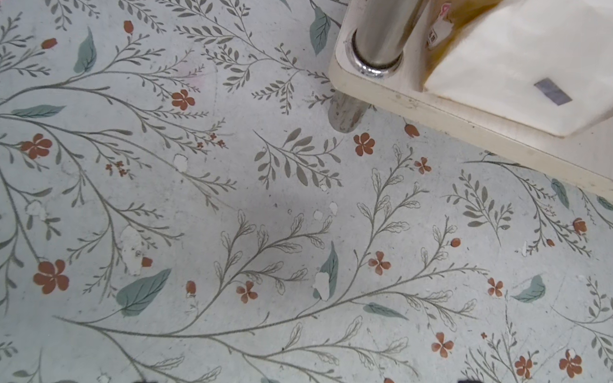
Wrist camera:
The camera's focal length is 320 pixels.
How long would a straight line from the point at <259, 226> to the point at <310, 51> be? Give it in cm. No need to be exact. ~13cm
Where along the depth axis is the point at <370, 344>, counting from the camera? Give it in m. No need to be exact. 0.19m, roughly.
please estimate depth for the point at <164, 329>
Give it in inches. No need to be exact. Maybe 7in.
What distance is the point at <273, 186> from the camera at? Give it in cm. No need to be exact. Estimated at 21cm.
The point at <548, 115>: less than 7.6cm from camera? No
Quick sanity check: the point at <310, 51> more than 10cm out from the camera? Yes
